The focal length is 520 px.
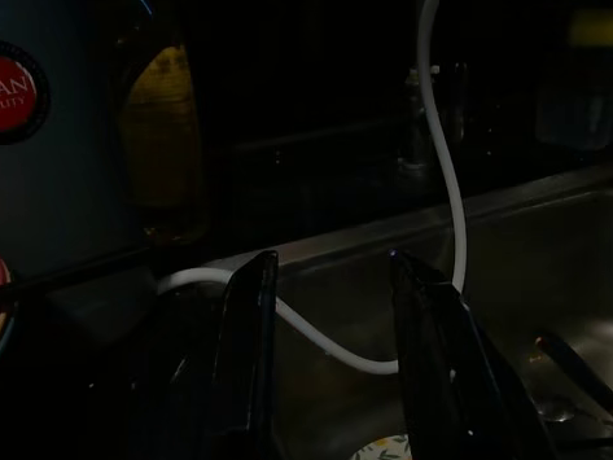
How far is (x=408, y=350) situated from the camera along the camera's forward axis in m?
0.094

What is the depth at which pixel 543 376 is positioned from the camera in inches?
22.23

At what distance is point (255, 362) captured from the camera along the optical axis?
7.4 centimetres

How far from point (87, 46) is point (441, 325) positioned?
256 mm

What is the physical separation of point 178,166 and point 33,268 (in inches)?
7.27

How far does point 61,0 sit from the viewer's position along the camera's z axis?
0.244 metres

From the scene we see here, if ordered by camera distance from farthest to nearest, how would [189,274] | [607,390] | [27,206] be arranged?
[607,390]
[189,274]
[27,206]

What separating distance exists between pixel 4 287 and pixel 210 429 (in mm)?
161

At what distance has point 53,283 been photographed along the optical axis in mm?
196

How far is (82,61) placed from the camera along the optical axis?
0.862ft

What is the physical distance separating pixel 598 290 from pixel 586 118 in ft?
0.643

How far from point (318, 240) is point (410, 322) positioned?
38.4cm

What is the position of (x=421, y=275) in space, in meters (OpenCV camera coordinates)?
(0.021, 0.008, 0.094)

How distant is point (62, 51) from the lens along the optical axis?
9.87 inches

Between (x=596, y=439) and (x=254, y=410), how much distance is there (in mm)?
533

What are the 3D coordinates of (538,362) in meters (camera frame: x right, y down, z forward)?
(0.251, 0.143, 0.572)

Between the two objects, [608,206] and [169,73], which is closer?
[169,73]

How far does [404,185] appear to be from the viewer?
543 millimetres

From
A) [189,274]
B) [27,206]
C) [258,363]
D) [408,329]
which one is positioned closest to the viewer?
[258,363]

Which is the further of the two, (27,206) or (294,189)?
(294,189)

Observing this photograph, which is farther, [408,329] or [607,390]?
[607,390]

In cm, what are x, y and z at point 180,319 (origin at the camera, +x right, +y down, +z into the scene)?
(-8.5, 6.0, 34.9)

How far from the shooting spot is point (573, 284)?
0.584 metres
